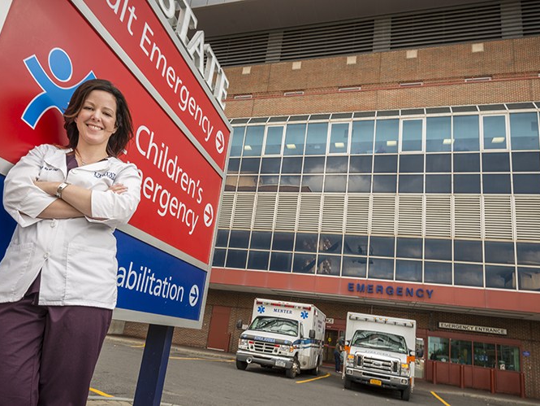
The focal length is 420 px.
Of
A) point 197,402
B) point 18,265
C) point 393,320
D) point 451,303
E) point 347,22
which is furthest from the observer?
point 347,22

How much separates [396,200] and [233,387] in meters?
16.1

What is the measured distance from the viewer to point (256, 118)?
28.9 metres

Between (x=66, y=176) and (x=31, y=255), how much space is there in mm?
344

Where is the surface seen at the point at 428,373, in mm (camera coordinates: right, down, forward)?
(8279, 8881, 22084)

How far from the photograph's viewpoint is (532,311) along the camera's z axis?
19496 millimetres

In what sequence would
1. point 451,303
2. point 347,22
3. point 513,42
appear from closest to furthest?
point 451,303 → point 513,42 → point 347,22

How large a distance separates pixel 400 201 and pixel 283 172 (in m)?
7.20

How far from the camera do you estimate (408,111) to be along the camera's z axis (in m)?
25.2

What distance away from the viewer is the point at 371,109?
88.1 feet

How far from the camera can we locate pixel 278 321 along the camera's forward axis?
53.3 feet

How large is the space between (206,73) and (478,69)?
27979mm

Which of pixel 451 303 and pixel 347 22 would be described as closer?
pixel 451 303

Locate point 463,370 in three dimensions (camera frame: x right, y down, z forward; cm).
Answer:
(984, 852, 2154)

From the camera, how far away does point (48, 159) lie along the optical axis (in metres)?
1.61

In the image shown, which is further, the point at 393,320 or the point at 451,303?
the point at 451,303

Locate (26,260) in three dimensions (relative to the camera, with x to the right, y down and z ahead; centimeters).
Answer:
(-87, 21, 147)

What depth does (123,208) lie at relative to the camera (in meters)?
1.62

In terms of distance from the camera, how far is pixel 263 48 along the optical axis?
33.4 meters

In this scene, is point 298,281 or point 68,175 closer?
point 68,175

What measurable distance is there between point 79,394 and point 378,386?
1692 cm

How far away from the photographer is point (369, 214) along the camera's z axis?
23.5 metres

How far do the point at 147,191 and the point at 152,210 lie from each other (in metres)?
0.13
